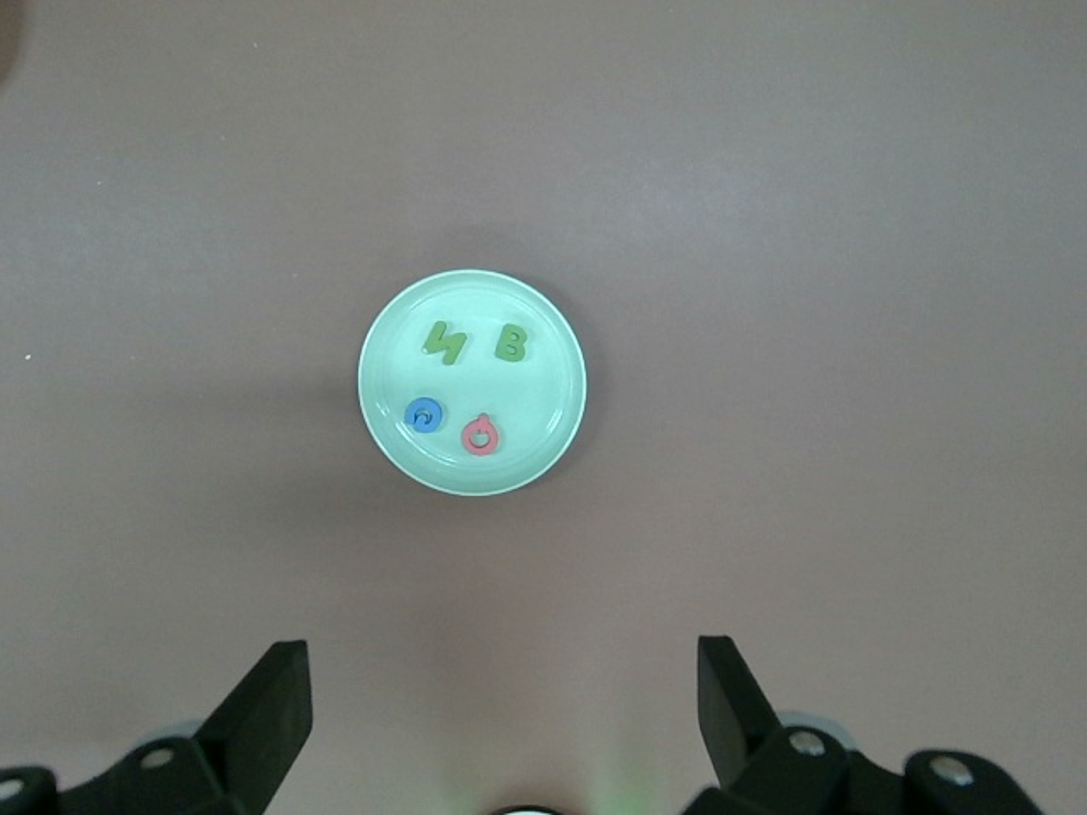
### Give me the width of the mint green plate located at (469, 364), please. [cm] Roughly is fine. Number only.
20

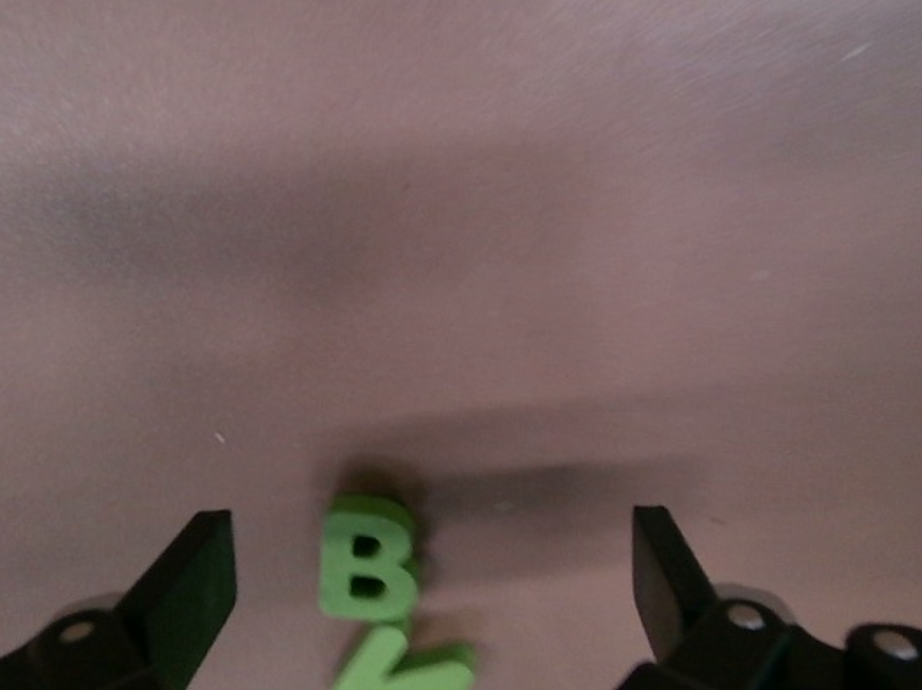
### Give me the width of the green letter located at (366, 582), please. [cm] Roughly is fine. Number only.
2

